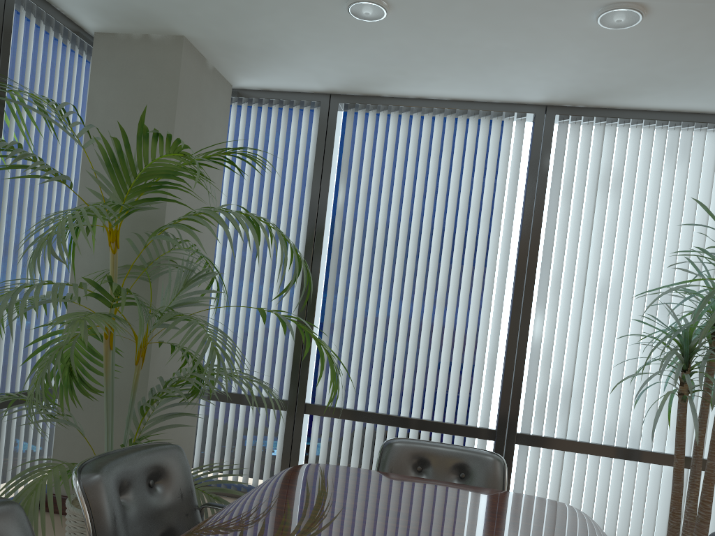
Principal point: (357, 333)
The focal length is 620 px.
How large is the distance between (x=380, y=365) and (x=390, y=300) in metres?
0.49

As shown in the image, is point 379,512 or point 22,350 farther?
point 22,350

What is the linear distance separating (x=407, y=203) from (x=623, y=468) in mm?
2389

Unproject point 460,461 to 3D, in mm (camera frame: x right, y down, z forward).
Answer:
(521, 649, 3118)

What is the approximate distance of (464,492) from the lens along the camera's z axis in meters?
2.71

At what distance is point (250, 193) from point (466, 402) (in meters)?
2.27

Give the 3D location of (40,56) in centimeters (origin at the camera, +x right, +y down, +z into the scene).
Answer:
(-188, -164, 364)

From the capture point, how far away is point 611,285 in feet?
14.0

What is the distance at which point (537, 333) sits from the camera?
433 cm

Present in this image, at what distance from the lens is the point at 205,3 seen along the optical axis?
330 centimetres

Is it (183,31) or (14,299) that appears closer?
(14,299)

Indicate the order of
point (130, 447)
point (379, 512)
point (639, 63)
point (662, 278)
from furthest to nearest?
point (662, 278)
point (639, 63)
point (130, 447)
point (379, 512)

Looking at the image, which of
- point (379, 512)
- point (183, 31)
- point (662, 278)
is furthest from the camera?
point (662, 278)

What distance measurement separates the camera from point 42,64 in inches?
147

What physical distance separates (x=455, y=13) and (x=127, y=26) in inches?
78.1

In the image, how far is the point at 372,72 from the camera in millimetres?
3992

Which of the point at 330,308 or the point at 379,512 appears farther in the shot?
the point at 330,308

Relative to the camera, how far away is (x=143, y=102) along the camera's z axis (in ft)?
12.5

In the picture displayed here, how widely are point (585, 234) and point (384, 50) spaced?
6.05ft

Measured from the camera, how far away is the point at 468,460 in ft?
10.2

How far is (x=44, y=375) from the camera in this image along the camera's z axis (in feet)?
8.39

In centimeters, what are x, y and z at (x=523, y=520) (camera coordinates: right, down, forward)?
(65, 73, 240)

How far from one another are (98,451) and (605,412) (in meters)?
3.37
